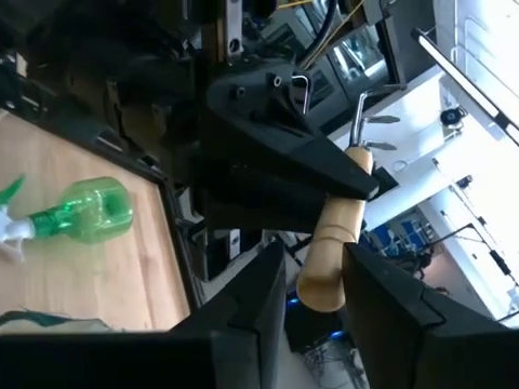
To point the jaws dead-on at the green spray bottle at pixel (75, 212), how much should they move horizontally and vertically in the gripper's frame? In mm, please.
279 to the left, then 120 down
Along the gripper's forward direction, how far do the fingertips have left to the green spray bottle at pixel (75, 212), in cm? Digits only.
31.0
